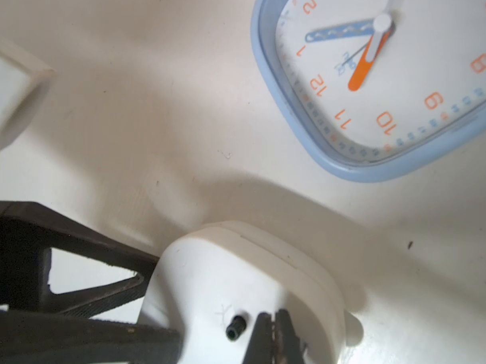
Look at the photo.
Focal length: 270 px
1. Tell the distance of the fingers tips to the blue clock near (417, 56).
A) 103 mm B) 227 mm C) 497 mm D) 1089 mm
A) 103 mm
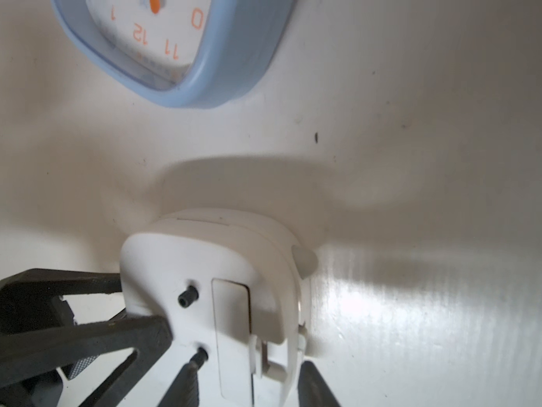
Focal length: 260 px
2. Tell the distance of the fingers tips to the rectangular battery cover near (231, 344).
16 mm
